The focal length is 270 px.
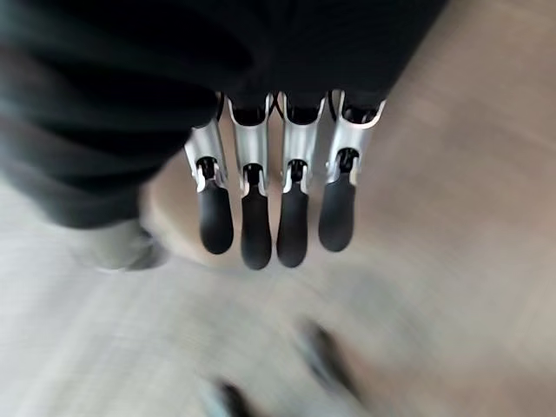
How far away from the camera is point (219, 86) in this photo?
7.9cm

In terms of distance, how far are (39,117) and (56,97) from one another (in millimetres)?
14

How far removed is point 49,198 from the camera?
0.134 metres

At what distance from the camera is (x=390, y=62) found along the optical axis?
7.7 cm

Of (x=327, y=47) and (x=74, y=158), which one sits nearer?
(x=327, y=47)

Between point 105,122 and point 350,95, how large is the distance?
90 millimetres

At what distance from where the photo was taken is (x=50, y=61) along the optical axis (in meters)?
0.081

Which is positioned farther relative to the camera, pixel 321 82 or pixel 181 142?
pixel 181 142

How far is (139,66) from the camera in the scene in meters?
0.077

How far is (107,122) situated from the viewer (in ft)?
0.324

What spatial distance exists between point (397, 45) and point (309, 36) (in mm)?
24

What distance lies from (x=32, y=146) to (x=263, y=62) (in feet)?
0.319

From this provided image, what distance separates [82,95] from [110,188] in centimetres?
5.5

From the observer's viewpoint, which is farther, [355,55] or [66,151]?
[66,151]

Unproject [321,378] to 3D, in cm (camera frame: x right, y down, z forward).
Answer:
(10.4, 28.7, 50.5)

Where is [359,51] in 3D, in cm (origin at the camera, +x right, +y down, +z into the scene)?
(2.5, -4.5, 7.3)

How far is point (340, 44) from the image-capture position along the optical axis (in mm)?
71

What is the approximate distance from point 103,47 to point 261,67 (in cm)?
4.6

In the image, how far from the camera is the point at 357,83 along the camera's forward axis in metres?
0.083

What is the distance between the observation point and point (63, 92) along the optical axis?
8.8 centimetres

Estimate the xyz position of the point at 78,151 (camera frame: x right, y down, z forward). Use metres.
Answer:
(-0.075, -0.028, 0.110)
